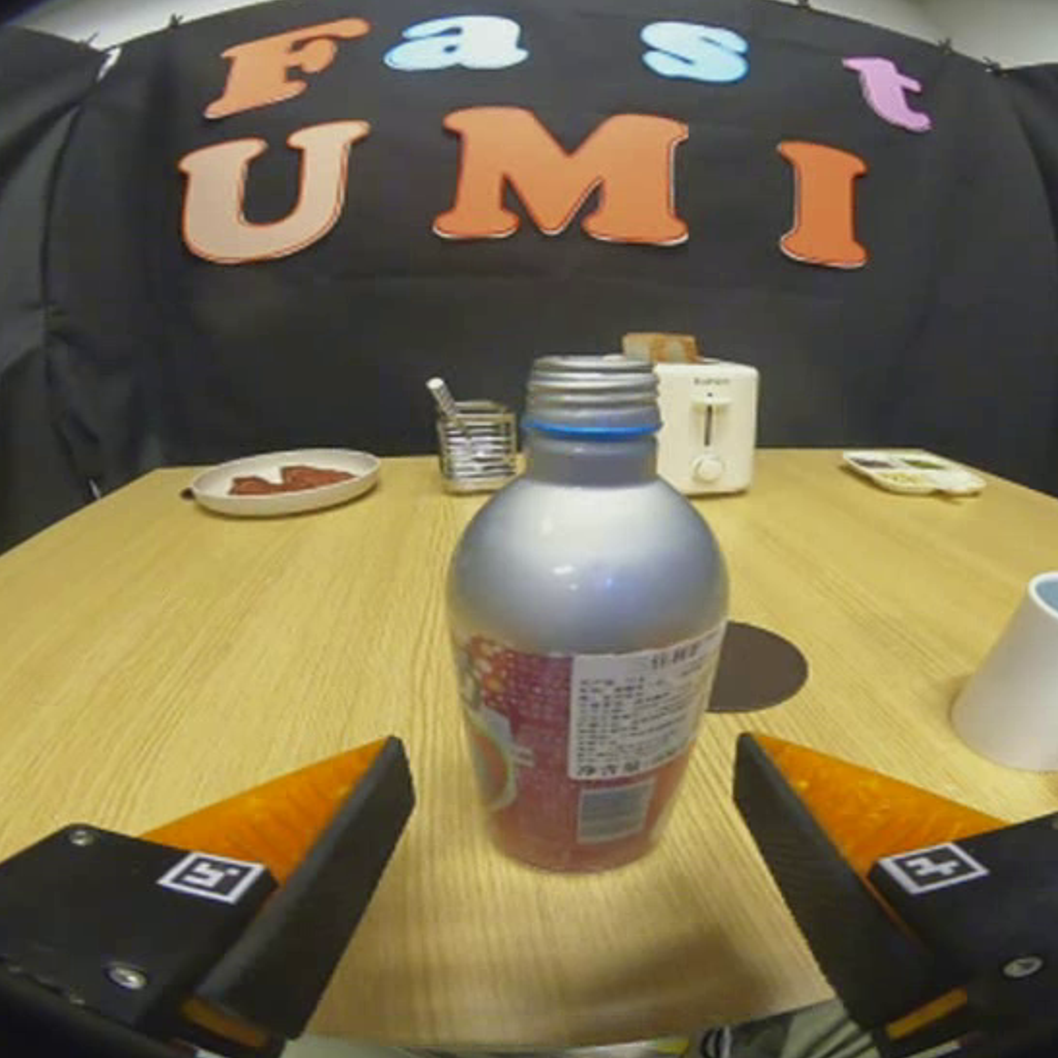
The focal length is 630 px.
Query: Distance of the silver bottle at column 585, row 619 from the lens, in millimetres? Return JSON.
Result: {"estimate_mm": 119}
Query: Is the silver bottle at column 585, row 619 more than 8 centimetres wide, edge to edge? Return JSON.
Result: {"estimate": false}
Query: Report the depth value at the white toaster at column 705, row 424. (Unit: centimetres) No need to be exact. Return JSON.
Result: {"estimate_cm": 55}
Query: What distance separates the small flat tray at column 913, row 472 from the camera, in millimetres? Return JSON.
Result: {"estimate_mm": 587}
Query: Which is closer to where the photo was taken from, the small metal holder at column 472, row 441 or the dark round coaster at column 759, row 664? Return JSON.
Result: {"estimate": "dark round coaster"}
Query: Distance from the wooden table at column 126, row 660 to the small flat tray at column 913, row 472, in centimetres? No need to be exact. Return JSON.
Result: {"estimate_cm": 70}
